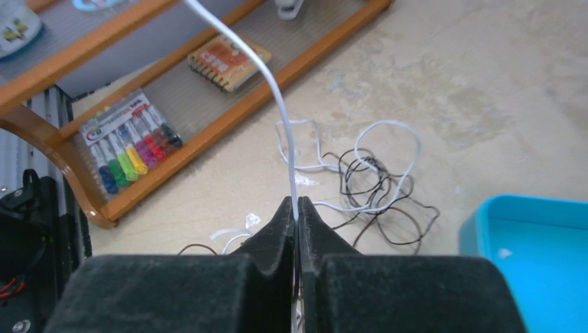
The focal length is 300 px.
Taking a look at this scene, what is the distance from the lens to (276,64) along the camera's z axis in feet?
1.369

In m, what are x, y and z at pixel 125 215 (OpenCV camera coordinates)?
(-0.208, 0.053, 0.358)

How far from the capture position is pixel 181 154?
356 millimetres

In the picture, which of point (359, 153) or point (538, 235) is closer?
point (538, 235)

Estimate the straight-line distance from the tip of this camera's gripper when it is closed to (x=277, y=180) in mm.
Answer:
196

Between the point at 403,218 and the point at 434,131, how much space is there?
113 millimetres

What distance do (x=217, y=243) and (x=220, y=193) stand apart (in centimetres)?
5.8

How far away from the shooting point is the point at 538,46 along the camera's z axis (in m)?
0.372

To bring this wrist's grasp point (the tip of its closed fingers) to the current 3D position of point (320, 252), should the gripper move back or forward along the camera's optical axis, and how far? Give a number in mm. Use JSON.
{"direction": "back", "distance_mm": 70}

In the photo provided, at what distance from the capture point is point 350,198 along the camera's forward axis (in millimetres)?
318

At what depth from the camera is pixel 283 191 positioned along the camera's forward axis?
0.337 meters

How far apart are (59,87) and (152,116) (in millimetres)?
270

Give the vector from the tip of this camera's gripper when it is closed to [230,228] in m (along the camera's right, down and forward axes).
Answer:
(-0.073, 0.047, 0.177)

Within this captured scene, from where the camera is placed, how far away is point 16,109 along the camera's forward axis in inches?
13.26

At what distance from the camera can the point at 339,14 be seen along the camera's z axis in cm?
45.8

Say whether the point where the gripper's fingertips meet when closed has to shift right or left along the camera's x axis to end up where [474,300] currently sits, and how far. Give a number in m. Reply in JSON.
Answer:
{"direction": "right", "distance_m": 0.020}

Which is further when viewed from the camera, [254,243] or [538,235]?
[538,235]

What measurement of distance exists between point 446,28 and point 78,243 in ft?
1.805

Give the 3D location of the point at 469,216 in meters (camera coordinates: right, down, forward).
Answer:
(0.164, 0.043, 0.289)

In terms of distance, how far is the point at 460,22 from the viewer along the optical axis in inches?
16.39

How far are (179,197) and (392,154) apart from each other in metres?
0.252

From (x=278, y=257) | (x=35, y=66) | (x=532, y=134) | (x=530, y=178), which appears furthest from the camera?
(x=532, y=134)

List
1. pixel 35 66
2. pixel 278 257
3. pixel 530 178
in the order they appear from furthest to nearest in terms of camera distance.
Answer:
pixel 530 178, pixel 35 66, pixel 278 257

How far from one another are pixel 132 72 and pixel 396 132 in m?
0.466

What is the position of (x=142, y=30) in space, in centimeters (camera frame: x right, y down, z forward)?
(-26.3, -23.5, 49.8)

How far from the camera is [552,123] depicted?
0.320m

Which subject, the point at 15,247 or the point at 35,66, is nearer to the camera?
the point at 35,66
